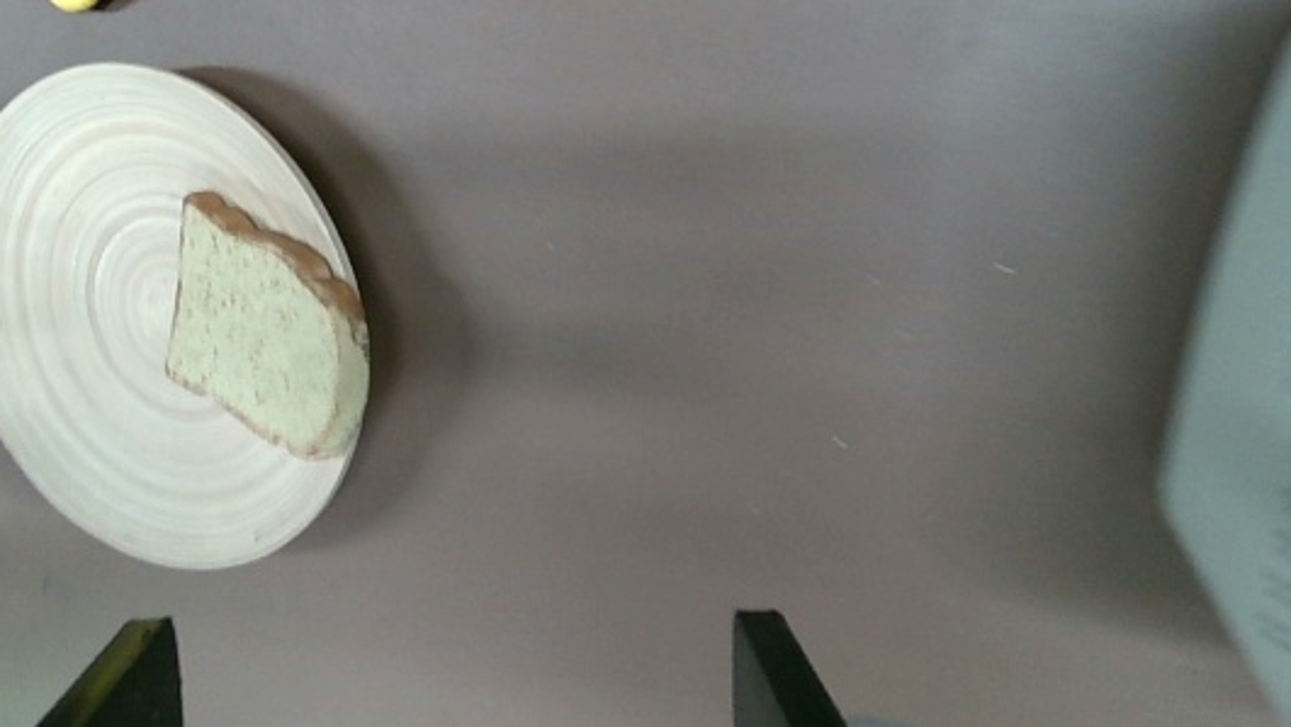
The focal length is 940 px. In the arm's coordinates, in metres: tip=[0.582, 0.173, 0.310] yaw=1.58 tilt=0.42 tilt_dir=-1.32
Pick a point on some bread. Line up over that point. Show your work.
Bread: at (266, 344)
Where the gripper would land: (752, 282)
Gap right in the image: about -0.244 m
Gap up in the image: about -0.041 m
Image right, in the arm's axes = (cos(yaw), sin(yaw)) = (cos(1.58), sin(1.58)) = (-0.009, 1.000)
Image up, in the arm's axes = (-sin(yaw), cos(yaw)) = (-1.000, -0.009)
Move = gap right * image right + gap up * image up = -0.244 * (-0.009, 1.000) + (-0.041) * (-1.000, -0.009) = (0.043, -0.244) m
Goal = tip + move = (0.582, 0.173) + (0.043, -0.244) = (0.625, -0.071) m
Distance to move = sqrt(0.043^2 + (-0.244)^2) = 0.248 m
Lined up before the move (within 0.02 m)? 0.248 >= 0.02, so no
